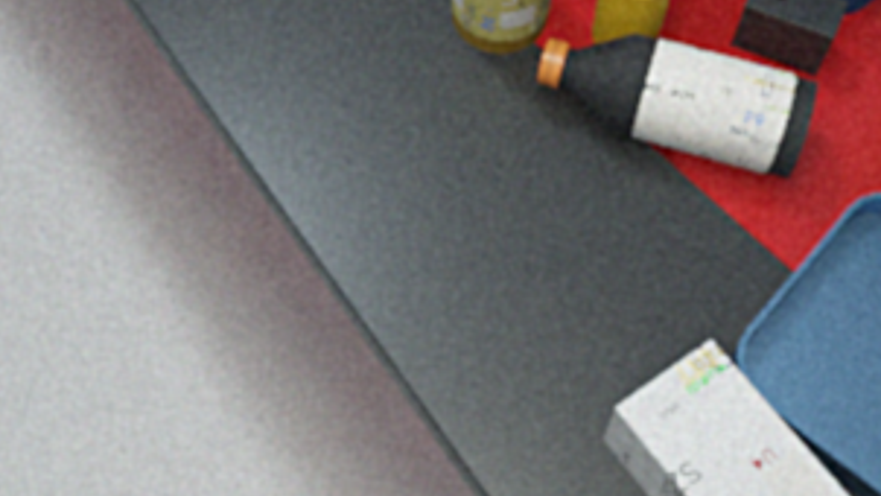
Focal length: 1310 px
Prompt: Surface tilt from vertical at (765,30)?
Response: 1 deg

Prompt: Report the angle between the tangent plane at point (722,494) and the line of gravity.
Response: 90 deg

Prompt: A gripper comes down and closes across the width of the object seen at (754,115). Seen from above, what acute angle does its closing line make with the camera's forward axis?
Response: 18 deg

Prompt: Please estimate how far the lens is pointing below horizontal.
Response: 64 deg

